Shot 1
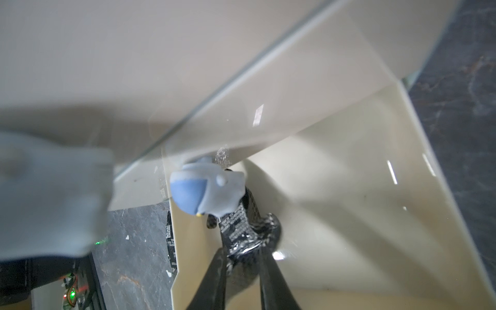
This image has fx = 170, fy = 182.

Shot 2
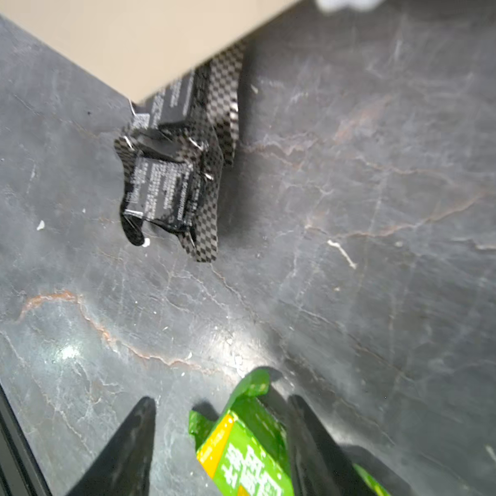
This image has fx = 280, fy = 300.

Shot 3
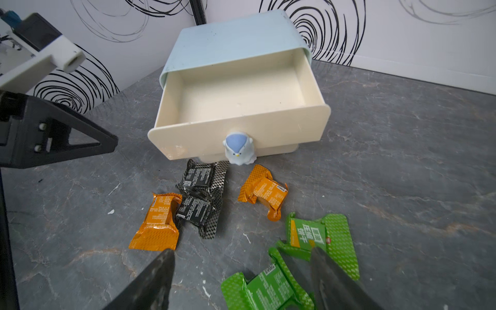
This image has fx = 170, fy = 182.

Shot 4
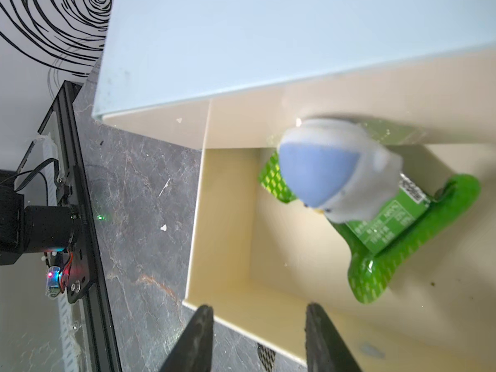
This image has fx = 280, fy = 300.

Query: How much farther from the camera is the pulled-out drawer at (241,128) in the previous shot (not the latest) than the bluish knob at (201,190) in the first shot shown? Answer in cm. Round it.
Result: 9cm
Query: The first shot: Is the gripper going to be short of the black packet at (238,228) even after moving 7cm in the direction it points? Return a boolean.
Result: false
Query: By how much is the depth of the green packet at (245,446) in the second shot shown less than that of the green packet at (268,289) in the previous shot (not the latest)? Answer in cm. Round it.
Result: 7cm
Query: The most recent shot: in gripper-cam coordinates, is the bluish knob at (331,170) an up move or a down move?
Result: up
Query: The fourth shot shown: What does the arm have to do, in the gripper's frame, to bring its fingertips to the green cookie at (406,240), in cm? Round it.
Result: right by 6cm / up by 1cm / forward by 3cm
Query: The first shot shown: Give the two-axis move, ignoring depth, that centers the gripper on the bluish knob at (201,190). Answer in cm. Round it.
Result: left by 2cm / up by 5cm
